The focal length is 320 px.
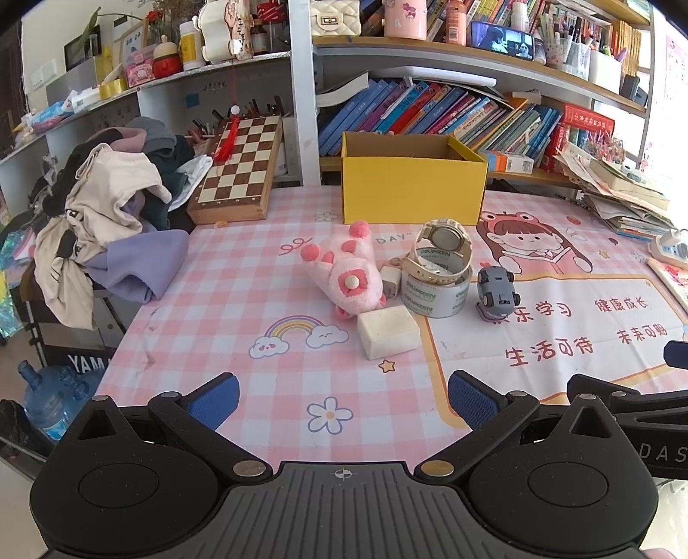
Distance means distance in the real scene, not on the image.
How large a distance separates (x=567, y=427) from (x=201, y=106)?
3.501 feet

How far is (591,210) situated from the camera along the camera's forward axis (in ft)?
2.03

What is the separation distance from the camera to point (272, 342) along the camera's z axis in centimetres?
33.6

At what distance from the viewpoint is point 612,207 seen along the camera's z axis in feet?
1.69

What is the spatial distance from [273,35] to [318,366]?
2.371ft

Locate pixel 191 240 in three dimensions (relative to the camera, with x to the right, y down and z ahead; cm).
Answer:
(-26.9, -10.0, 51.3)

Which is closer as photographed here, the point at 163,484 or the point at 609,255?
the point at 163,484

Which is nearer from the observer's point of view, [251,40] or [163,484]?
[163,484]

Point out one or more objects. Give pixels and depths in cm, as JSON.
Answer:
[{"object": "pale wristwatch", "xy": [443, 243], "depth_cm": 36.8}, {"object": "pink plush toy", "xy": [351, 273], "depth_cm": 32.6}, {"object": "tape roll", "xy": [435, 290], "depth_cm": 33.3}, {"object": "white block", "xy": [388, 331], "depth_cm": 30.6}, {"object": "yellow box", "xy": [412, 185], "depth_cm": 48.0}]

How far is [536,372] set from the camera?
0.29m

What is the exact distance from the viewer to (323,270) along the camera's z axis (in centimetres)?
34.2

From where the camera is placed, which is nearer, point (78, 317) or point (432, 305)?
point (432, 305)

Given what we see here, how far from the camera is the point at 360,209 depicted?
0.51 m

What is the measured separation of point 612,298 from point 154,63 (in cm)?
102.2

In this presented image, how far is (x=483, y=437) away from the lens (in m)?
0.07

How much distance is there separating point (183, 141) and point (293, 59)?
1.032 feet

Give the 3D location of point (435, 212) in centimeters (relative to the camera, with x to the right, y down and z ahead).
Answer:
(15.2, -14.3, 51.1)

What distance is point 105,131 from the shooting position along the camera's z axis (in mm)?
489
